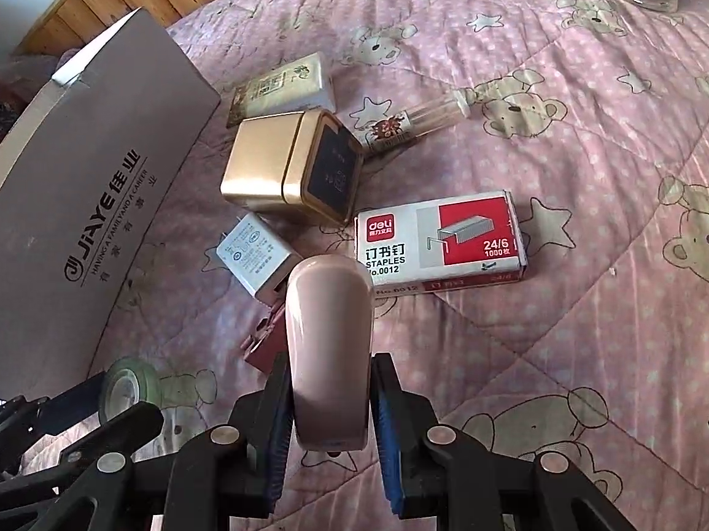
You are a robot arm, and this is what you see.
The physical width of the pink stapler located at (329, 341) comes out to 2 cm.
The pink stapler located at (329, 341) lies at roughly 10 cm from the camera.
